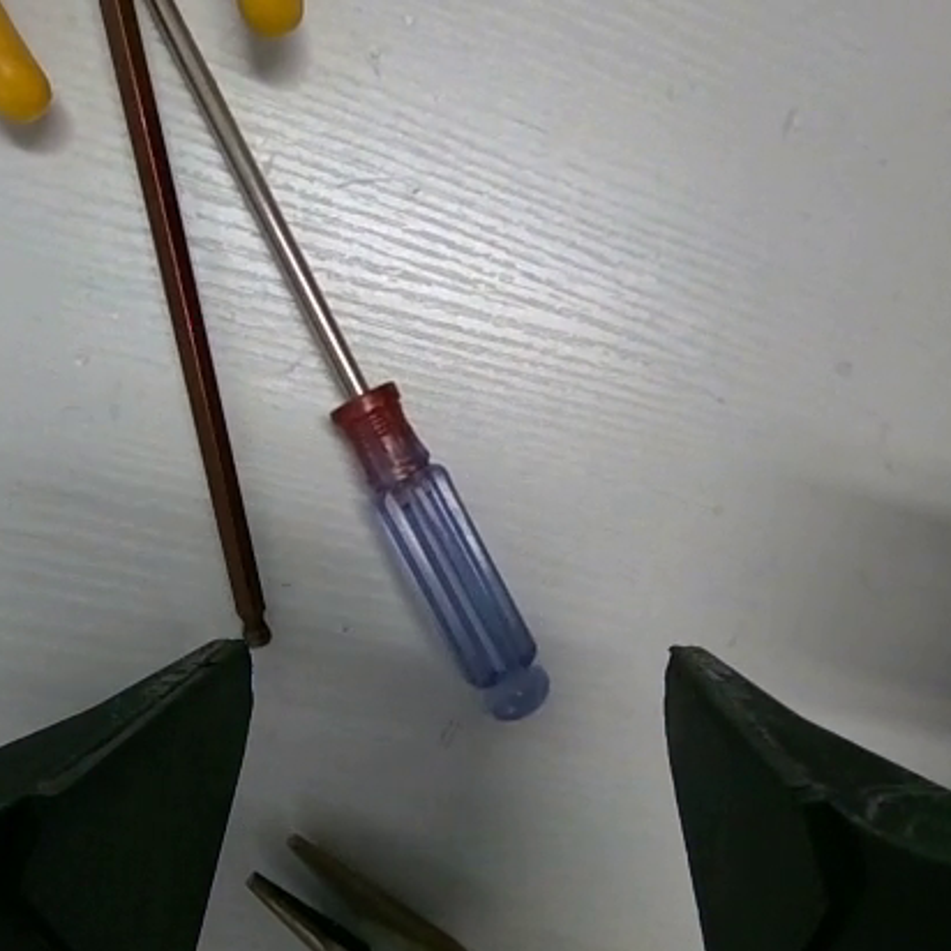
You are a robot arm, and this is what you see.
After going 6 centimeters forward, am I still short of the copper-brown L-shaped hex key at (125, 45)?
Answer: yes
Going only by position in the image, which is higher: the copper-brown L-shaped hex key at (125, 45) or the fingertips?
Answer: the copper-brown L-shaped hex key at (125, 45)
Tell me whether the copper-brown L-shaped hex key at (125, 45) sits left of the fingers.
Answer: yes
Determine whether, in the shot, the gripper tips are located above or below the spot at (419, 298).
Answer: below
